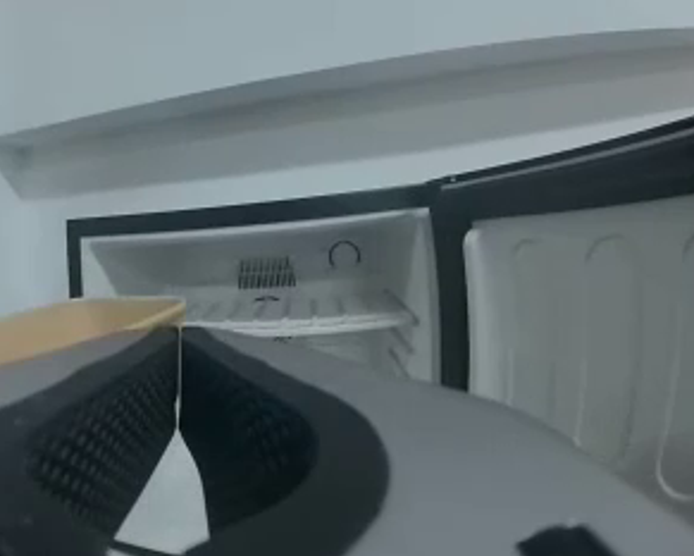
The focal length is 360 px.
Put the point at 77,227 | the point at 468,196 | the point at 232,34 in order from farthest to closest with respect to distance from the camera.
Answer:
1. the point at 232,34
2. the point at 77,227
3. the point at 468,196

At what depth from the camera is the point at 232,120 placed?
2.347 feet

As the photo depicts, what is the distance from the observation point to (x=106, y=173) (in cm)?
69.8

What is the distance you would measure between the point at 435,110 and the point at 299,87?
30.8 cm

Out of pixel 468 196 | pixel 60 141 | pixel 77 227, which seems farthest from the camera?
pixel 60 141

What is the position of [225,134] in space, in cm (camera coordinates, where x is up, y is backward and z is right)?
(30.9, -72.0, -25.3)

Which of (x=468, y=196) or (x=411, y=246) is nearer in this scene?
(x=468, y=196)

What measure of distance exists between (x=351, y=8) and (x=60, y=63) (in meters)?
0.646

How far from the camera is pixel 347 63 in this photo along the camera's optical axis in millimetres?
585

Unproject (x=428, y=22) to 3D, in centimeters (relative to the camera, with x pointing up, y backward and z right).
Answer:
(44.3, -59.4, 18.7)

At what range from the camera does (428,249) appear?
37.3 cm

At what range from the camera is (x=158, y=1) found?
51.4 cm

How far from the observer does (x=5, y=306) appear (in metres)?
0.664

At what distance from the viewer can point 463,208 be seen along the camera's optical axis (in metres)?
0.306

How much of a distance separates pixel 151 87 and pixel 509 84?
2.581ft

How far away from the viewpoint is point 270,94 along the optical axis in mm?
649

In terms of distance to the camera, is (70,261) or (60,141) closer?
(70,261)

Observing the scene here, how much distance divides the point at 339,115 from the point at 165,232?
533 millimetres

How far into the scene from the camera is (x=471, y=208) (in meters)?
0.299

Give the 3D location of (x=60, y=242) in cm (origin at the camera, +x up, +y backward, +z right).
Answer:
(4.8, -71.1, -69.5)

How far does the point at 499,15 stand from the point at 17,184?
1.215 meters

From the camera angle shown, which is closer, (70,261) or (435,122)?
(70,261)

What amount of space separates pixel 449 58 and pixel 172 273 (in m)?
0.651
